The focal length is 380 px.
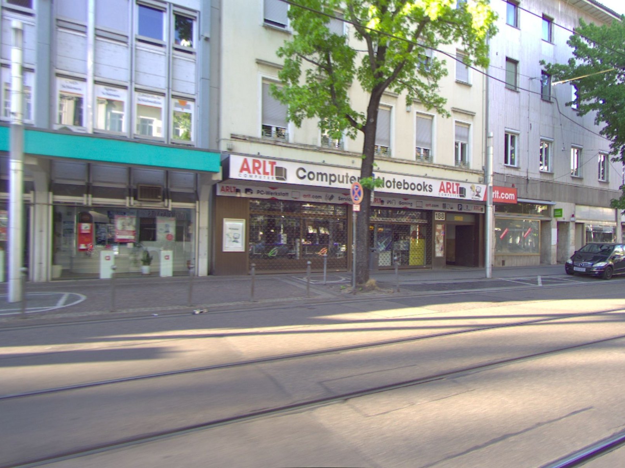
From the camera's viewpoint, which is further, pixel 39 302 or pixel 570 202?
pixel 570 202

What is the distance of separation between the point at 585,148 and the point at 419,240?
12393mm

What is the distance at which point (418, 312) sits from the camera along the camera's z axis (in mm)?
8292

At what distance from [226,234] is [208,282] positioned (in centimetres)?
192

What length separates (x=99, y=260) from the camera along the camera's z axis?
12.7m

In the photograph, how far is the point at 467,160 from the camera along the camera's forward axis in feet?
65.6

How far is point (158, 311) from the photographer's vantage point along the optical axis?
8642 mm

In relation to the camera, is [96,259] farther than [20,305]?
Yes

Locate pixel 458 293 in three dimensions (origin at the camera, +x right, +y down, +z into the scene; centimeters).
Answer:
(455, 177, 1181)

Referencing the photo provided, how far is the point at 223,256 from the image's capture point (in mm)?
14005

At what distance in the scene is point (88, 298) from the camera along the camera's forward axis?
10027 millimetres

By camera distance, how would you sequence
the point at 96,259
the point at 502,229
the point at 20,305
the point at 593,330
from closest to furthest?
the point at 593,330
the point at 20,305
the point at 96,259
the point at 502,229

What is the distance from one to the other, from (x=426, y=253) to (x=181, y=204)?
1162 cm

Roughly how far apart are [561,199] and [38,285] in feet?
88.3

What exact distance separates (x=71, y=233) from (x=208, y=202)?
201 inches

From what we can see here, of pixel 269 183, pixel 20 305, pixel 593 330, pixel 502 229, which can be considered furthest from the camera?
pixel 502 229

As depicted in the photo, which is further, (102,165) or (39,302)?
(102,165)

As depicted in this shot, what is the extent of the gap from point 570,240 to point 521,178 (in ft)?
20.0

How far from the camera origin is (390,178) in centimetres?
1523

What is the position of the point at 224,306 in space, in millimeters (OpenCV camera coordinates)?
(-2088, 1664, 9237)

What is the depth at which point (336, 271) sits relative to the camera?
52.9 feet

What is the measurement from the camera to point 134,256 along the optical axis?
14.9m

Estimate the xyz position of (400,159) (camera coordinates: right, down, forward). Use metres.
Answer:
(4.13, -3.35, 17.84)
